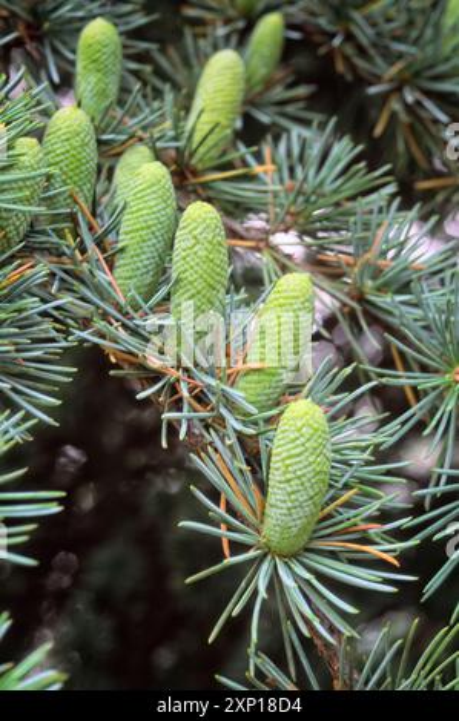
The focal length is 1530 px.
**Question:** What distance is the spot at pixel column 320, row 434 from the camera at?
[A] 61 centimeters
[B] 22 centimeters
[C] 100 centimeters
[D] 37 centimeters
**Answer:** A

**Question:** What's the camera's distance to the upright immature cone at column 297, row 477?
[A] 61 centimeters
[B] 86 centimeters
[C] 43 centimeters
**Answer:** A

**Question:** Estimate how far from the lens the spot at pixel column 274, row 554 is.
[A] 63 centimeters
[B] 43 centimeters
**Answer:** A

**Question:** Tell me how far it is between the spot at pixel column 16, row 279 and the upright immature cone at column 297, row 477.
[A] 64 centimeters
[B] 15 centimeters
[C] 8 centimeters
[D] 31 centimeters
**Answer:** B

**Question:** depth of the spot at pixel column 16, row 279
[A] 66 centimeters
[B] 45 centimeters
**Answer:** A

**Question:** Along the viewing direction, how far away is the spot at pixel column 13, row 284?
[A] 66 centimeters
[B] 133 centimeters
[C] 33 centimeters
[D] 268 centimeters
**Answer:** A

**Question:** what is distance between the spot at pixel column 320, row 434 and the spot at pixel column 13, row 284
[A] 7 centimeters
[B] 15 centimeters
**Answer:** B

